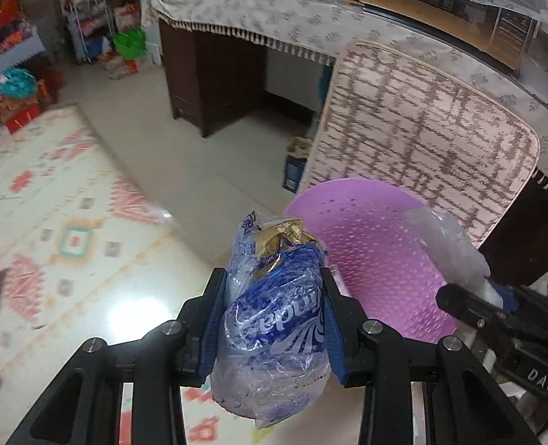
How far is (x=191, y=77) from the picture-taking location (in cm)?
126.8

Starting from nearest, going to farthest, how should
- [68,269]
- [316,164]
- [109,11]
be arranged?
1. [68,269]
2. [316,164]
3. [109,11]

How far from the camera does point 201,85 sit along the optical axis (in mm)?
1299

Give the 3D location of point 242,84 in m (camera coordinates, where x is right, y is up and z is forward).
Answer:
(-0.194, 0.857, 1.527)

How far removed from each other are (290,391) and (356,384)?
0.032 metres

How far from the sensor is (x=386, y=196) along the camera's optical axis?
0.312 meters

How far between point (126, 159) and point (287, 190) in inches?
39.28

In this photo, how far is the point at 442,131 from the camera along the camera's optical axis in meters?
0.371

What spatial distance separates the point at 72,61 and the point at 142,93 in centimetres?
239.8

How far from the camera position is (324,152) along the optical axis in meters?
0.548

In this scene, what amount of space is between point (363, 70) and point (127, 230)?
0.450 meters

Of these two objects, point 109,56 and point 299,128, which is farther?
point 109,56

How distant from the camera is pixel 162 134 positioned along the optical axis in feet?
5.254

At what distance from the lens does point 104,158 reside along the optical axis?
1.094 feet

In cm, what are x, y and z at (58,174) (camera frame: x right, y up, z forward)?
(-32.9, 6.7, 31.1)

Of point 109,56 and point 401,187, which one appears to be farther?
point 109,56

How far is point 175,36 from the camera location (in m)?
1.117
